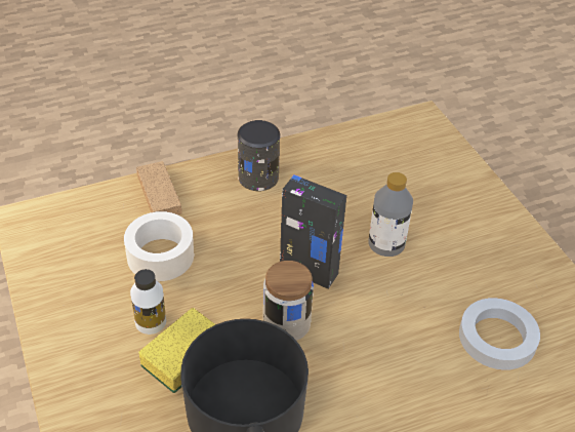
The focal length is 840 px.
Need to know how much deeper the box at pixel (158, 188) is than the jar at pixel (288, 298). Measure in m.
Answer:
0.3 metres.
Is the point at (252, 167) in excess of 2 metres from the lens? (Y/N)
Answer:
N.
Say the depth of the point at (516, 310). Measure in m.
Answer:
1.3 metres.
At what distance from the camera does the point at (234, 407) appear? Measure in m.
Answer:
1.2 metres.
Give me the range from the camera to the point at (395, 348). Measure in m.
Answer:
1.3 metres.
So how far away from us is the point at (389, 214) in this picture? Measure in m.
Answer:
1.3 metres.
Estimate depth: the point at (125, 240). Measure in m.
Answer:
1.3 metres.
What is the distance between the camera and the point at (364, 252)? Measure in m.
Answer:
1.4 metres.
